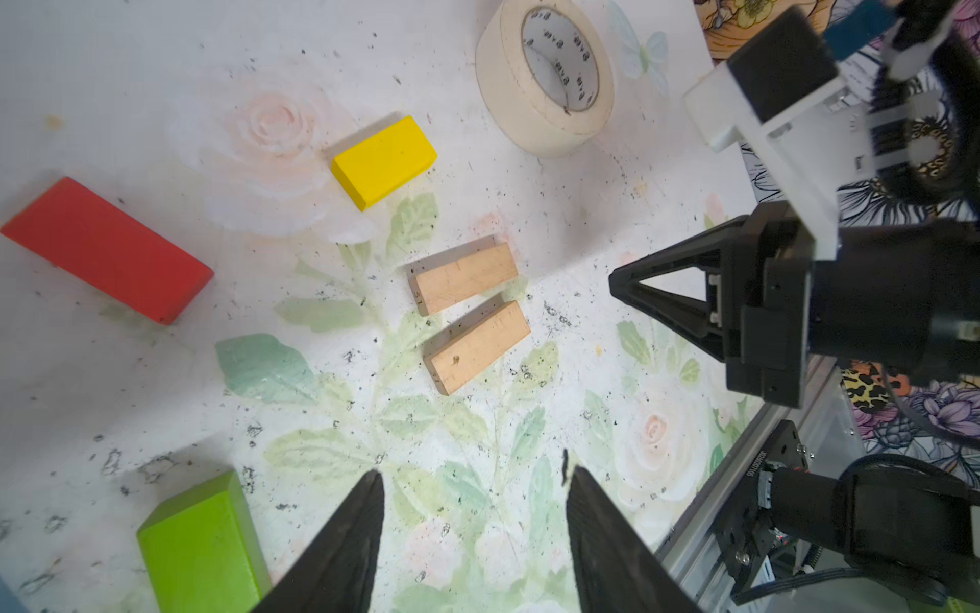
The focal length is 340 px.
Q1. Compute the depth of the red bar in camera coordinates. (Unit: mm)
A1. About 146 millimeters

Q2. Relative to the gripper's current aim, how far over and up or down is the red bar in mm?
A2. Left: 156 millimeters and up: 38 millimeters

